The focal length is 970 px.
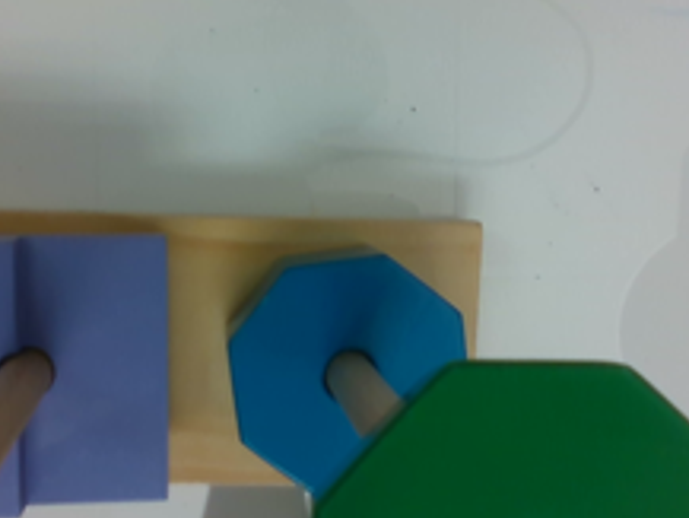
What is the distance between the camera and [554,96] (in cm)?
33.4

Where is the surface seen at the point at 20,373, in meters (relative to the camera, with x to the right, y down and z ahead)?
(-0.084, 0.030, 0.249)

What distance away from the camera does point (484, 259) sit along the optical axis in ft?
1.104

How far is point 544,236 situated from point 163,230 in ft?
0.426

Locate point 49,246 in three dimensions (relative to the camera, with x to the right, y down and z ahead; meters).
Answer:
(-0.082, -0.004, 0.268)

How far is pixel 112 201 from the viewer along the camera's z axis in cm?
31.7

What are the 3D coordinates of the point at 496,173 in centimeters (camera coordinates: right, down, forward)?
(5.2, -2.9, 33.4)

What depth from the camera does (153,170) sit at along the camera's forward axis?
318 millimetres

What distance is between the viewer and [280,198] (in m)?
0.325

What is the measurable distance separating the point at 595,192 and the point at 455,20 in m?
0.075

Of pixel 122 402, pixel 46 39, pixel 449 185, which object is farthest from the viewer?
pixel 449 185

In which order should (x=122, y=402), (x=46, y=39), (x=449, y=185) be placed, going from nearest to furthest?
(x=122, y=402) < (x=46, y=39) < (x=449, y=185)

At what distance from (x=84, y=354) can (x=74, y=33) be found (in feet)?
0.352

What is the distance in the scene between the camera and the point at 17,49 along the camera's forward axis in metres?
0.308

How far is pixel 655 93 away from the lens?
338mm

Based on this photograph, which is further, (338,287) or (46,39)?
(46,39)

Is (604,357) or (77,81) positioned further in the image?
(604,357)

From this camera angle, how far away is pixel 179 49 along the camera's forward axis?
31.5 cm

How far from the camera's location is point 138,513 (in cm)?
33.1

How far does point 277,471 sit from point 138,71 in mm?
138

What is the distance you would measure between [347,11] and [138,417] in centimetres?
14.7

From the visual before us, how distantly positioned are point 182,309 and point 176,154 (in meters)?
0.052

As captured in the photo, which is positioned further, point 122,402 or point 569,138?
point 569,138
